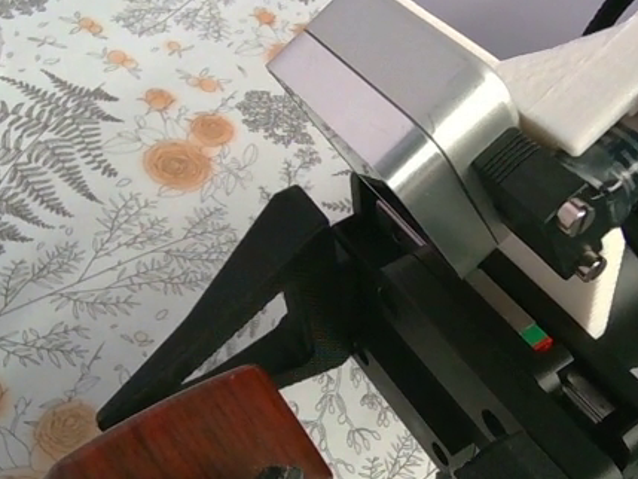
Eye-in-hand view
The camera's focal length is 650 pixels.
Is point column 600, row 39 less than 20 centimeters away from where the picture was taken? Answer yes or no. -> Yes.
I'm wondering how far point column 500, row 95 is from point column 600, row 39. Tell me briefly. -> About 1.9 centimeters, straight-line.
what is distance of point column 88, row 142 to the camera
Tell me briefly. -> About 39.1 centimeters.
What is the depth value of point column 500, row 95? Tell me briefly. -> Maybe 9.4 centimeters.
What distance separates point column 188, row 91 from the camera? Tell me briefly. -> Roughly 44.3 centimeters from the viewpoint.
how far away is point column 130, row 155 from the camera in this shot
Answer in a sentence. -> The camera is 39.5 centimeters from point column 130, row 155.
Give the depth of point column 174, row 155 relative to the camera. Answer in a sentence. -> Its depth is about 40.5 centimeters.
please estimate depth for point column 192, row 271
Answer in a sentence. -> I'd say 35.7 centimeters.
